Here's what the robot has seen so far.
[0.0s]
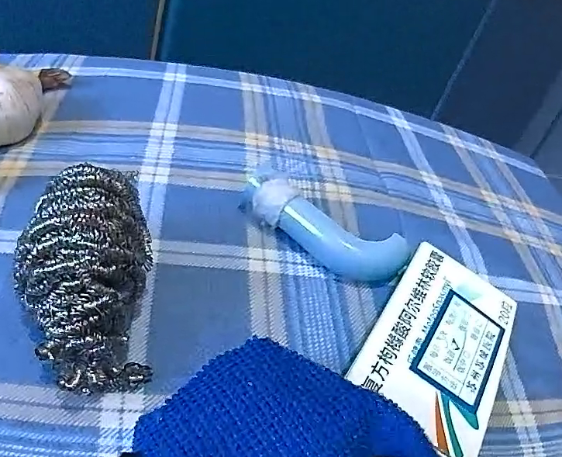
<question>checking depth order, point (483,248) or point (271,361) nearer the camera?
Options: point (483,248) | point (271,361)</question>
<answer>point (271,361)</answer>
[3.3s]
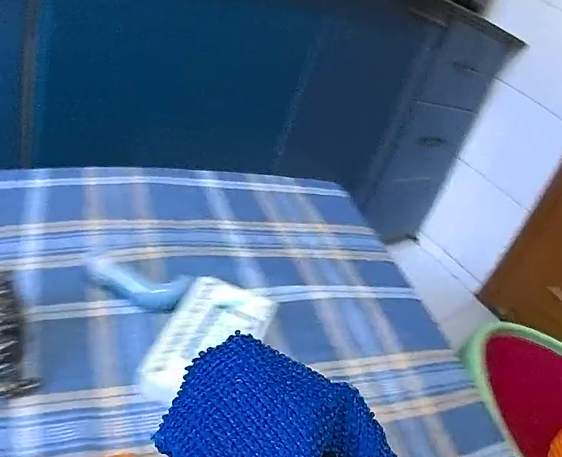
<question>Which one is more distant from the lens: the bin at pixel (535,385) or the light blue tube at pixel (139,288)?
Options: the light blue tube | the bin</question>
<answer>the bin</answer>
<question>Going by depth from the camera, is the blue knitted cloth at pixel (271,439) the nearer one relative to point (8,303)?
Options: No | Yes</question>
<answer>Yes</answer>
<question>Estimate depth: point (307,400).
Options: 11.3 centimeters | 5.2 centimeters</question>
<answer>11.3 centimeters</answer>
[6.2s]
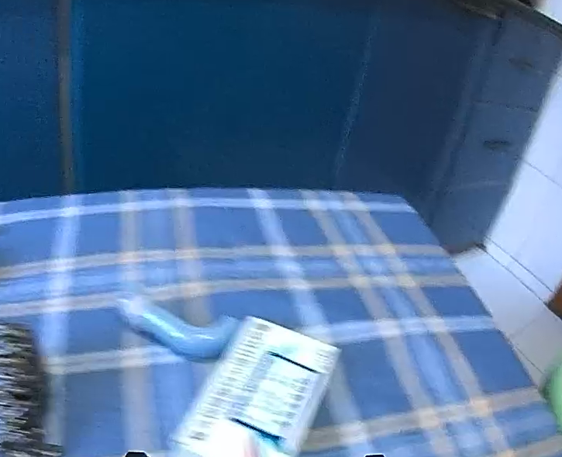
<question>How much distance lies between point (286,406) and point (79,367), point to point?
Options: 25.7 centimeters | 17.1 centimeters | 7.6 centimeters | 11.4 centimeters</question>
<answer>11.4 centimeters</answer>
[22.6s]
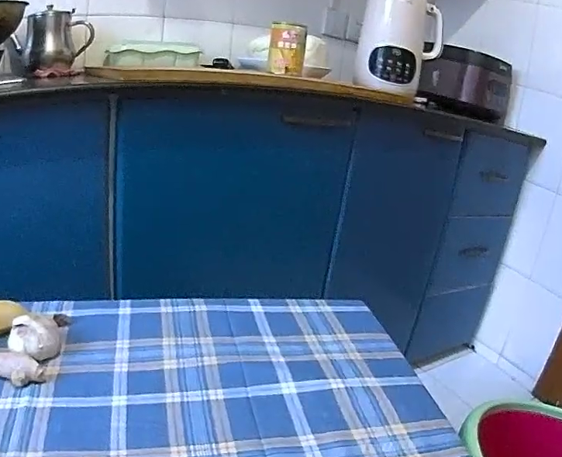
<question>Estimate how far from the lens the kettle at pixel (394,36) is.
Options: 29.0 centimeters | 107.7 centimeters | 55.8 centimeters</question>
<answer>107.7 centimeters</answer>
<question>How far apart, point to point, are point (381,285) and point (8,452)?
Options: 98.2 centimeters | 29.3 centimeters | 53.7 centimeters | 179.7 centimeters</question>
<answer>98.2 centimeters</answer>
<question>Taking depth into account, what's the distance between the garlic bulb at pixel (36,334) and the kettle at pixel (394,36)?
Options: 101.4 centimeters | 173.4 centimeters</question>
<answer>101.4 centimeters</answer>
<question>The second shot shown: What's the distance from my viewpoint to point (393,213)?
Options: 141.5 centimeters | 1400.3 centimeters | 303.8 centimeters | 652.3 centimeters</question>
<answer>141.5 centimeters</answer>
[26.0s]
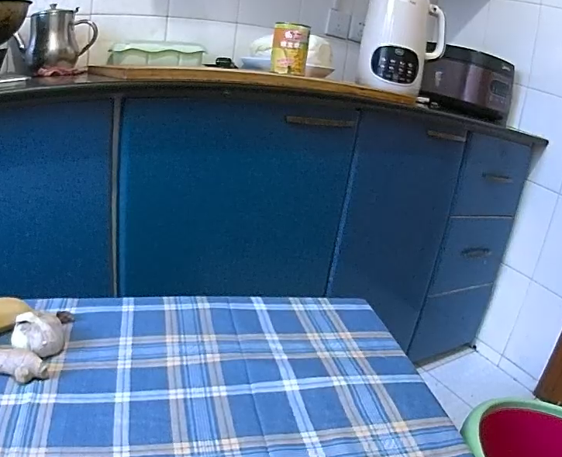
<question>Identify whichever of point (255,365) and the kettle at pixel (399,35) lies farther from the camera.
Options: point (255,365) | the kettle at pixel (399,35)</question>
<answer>the kettle at pixel (399,35)</answer>
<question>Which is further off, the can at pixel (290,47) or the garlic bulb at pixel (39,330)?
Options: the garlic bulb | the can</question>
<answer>the can</answer>
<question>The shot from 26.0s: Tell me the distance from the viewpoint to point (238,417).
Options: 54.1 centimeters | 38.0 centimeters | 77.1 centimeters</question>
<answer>38.0 centimeters</answer>
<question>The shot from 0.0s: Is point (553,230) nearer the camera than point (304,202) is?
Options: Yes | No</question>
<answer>No</answer>
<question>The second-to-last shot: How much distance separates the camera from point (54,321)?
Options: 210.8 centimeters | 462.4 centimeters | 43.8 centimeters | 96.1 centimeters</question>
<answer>43.8 centimeters</answer>
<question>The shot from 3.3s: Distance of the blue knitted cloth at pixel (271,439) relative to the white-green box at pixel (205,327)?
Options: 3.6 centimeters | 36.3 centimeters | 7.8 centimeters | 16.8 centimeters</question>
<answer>16.8 centimeters</answer>
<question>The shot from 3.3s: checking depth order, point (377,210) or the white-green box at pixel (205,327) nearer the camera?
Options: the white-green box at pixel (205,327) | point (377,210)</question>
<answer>the white-green box at pixel (205,327)</answer>
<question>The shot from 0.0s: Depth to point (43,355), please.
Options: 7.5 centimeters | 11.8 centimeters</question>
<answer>11.8 centimeters</answer>
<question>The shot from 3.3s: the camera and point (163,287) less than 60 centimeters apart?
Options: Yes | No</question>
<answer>Yes</answer>
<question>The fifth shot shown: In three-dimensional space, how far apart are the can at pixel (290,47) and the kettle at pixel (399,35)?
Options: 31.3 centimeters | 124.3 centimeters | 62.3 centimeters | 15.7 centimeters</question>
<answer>31.3 centimeters</answer>
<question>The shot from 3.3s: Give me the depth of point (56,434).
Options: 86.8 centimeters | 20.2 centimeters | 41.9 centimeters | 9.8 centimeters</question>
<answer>20.2 centimeters</answer>
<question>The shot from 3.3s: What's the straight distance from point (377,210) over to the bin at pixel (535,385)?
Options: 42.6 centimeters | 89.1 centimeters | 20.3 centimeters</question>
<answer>89.1 centimeters</answer>
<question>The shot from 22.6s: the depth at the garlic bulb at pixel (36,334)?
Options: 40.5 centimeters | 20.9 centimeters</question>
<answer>40.5 centimeters</answer>
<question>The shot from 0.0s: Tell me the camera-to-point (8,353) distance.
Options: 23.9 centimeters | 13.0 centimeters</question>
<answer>13.0 centimeters</answer>
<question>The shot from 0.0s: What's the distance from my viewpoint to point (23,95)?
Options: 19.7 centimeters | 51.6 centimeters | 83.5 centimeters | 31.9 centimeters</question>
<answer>19.7 centimeters</answer>
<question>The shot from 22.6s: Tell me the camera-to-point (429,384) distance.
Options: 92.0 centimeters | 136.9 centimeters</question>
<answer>136.9 centimeters</answer>
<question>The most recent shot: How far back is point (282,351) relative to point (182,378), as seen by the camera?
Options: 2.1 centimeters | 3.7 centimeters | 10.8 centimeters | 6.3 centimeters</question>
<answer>6.3 centimeters</answer>
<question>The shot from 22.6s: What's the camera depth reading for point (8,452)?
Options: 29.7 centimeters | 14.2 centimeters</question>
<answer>29.7 centimeters</answer>
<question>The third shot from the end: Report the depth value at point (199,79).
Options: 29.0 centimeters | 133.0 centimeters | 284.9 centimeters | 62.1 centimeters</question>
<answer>62.1 centimeters</answer>
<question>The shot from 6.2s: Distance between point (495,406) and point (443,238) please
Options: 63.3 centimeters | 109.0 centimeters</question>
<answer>109.0 centimeters</answer>
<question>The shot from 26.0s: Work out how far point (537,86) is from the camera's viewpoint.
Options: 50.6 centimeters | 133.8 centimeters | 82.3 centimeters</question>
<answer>133.8 centimeters</answer>
